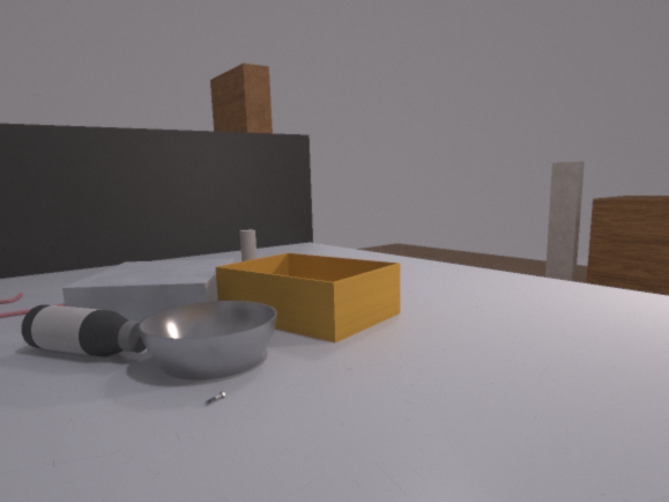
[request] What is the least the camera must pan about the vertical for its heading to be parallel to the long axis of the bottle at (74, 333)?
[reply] 69°
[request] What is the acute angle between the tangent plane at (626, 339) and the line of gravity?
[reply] 90°
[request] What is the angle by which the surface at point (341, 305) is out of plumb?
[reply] 0°
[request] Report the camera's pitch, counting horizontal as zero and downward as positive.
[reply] 8°
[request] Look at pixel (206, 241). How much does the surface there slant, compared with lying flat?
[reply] 90°
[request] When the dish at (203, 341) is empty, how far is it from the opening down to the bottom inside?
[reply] 4 cm
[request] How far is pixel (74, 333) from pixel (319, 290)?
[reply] 24 cm
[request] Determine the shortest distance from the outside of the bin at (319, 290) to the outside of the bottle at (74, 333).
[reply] 13 cm
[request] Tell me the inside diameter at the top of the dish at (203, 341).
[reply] 12 cm
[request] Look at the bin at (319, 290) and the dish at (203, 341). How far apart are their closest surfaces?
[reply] 4 cm
